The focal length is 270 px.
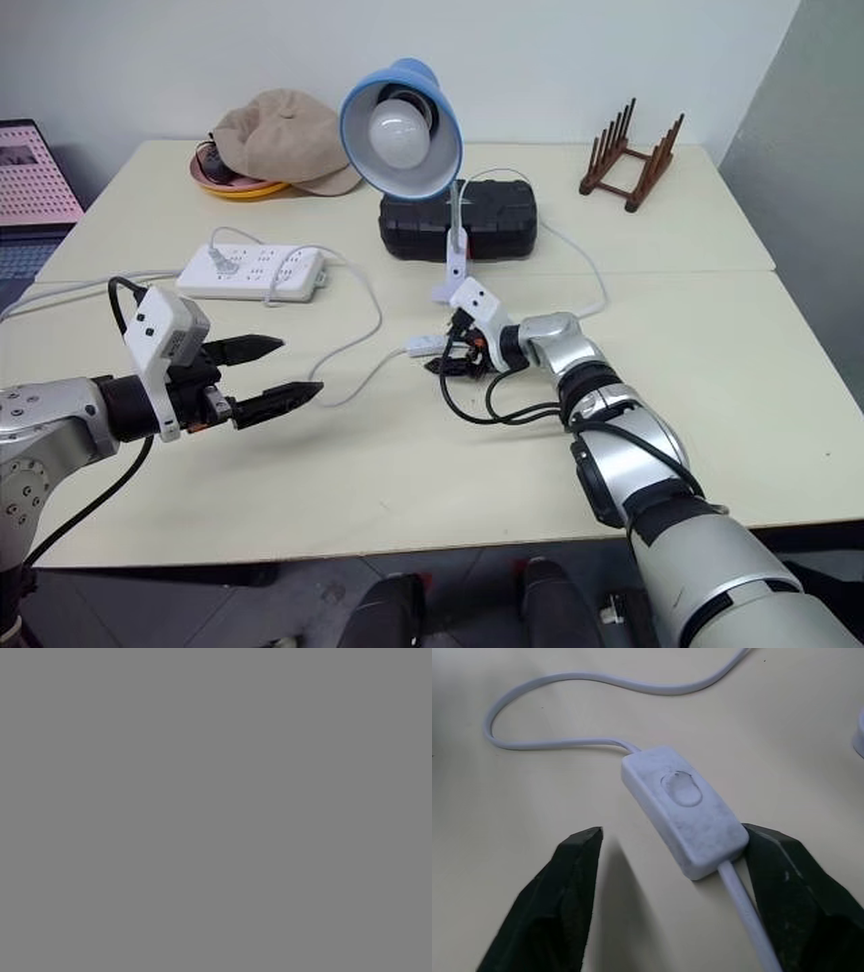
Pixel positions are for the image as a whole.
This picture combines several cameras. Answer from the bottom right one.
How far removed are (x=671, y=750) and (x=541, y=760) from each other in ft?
0.255

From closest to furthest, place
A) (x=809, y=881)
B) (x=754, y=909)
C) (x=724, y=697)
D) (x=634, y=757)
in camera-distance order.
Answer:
(x=809, y=881)
(x=754, y=909)
(x=634, y=757)
(x=724, y=697)

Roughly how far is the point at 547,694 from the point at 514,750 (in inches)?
2.16

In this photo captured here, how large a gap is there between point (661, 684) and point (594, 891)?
0.142 meters

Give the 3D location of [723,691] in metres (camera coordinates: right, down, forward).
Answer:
(0.049, -0.074, 0.166)

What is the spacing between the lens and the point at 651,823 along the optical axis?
0.107 m

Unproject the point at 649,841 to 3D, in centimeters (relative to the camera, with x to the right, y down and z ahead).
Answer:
(0.2, 1.3, 11.3)

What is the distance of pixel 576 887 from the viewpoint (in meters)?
0.069

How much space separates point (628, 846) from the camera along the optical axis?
4.47 inches

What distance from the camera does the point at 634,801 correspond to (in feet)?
0.412

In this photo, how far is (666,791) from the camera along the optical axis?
0.337 feet

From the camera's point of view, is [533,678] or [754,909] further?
[533,678]

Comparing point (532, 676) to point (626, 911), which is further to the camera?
point (532, 676)

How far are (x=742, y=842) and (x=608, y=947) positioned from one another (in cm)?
6.0

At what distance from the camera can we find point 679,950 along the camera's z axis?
0.090m

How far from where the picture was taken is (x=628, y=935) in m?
0.095

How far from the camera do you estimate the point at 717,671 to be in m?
0.175
